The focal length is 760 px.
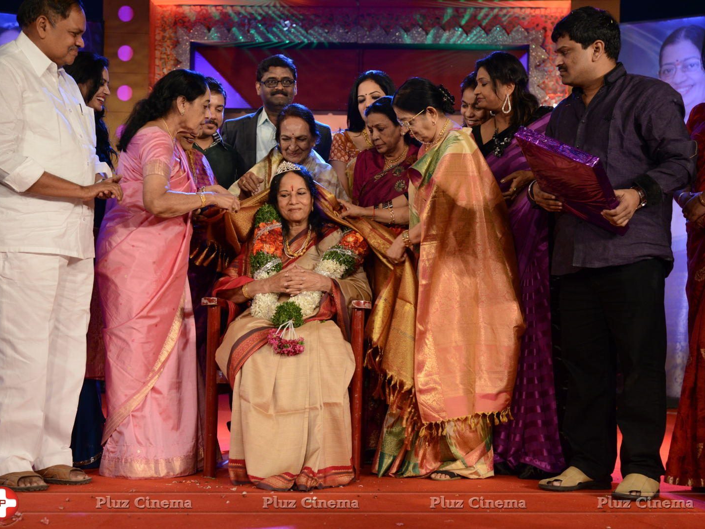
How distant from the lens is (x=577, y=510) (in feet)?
9.63

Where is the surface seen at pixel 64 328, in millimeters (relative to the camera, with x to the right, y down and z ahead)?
(-1306, 291, 3468)

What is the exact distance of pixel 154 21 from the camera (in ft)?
25.6

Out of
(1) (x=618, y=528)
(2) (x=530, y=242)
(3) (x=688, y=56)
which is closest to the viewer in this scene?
(1) (x=618, y=528)

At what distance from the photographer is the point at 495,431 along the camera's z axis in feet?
12.5

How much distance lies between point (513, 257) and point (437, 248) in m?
0.39

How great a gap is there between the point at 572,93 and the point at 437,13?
4.65 metres

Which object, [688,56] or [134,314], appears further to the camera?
[688,56]

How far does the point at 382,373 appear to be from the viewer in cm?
377

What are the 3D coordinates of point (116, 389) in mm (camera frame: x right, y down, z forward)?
(-1122, 591, 3628)

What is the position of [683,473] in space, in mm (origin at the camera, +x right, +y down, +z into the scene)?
(1442, 909, 3322)

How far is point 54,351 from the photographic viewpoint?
3453 millimetres

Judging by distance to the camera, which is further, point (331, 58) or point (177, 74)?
point (331, 58)

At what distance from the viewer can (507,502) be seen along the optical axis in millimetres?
3063

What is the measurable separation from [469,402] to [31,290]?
2.01 metres

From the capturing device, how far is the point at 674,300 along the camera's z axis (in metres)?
6.47

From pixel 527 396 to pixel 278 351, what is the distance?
3.98ft

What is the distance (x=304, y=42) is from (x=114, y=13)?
1.94 meters

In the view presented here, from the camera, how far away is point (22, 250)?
125 inches

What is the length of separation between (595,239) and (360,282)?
4.08 ft

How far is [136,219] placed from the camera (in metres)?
3.72

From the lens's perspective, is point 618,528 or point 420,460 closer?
point 618,528

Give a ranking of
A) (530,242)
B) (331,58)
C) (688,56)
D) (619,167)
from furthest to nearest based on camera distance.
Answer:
(331,58)
(688,56)
(530,242)
(619,167)
